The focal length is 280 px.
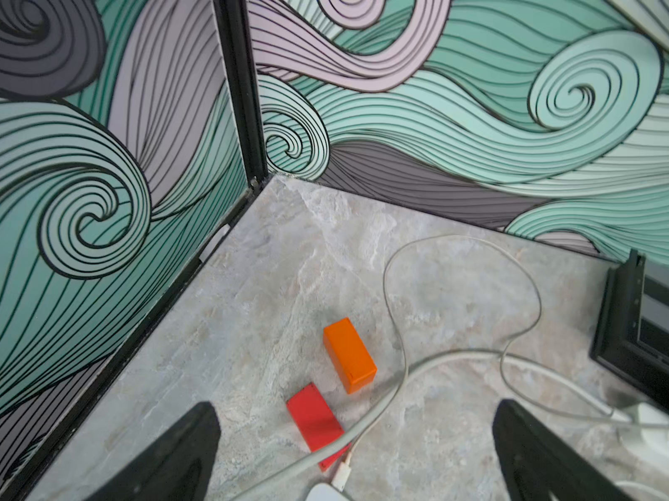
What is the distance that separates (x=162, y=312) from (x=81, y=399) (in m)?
0.104

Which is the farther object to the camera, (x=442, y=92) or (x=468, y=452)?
(x=442, y=92)

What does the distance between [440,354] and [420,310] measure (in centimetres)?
5.3

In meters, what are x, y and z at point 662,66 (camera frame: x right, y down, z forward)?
(0.366, -0.193, 0.291)

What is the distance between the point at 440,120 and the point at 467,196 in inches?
5.00

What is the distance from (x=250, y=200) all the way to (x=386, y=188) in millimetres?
229

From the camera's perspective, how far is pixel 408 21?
0.344 metres

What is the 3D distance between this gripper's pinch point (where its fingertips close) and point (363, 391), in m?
0.199

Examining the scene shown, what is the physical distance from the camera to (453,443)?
24.8 cm

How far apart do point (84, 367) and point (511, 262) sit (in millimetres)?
530

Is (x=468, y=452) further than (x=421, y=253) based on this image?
No

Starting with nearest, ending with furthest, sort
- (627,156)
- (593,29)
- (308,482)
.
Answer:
(308,482), (593,29), (627,156)

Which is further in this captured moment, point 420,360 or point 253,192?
point 253,192

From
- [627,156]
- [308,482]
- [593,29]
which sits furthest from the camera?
[627,156]

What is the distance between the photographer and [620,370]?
289 mm

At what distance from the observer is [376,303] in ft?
1.117

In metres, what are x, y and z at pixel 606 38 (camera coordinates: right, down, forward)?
(0.303, -0.220, 0.294)

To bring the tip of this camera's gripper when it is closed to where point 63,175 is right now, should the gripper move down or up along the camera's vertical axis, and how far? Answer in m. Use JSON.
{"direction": "up", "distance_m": 0.108}

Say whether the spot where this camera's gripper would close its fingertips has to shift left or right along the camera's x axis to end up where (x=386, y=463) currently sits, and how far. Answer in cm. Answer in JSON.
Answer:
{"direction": "right", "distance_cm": 3.9}

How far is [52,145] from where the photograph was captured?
230mm

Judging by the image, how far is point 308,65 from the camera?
16.23 inches

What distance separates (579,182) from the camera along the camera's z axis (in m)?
0.387

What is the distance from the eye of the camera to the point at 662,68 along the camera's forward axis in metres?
0.292

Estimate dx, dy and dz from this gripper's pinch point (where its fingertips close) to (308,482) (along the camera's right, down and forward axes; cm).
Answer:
(-2.8, 12.7, 13.6)

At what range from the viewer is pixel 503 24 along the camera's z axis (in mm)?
316

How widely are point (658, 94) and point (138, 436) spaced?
63.4cm

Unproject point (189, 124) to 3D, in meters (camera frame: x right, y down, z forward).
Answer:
(-0.170, -0.140, 0.350)
